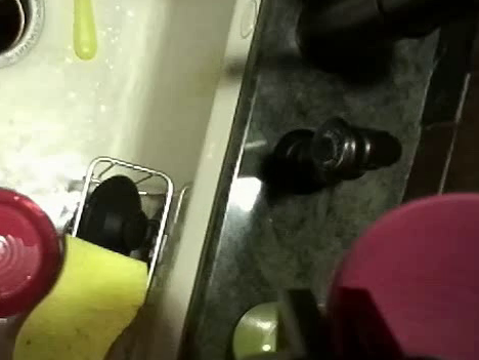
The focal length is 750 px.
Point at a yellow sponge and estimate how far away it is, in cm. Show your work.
Pixel: (72, 329)
Endpoints: (42, 300), (117, 337)
Span in pixels = sqrt((117 - 42)^2 + (337 - 300)^2) = 84 px
Physical span ≈ 6.5 cm
Depth = focal length * physical span / span in pixels = 750 * 6.5 / 84 = 58.0 cm
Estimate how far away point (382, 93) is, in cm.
57.9
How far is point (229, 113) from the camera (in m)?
0.567
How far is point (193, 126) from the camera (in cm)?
61.2
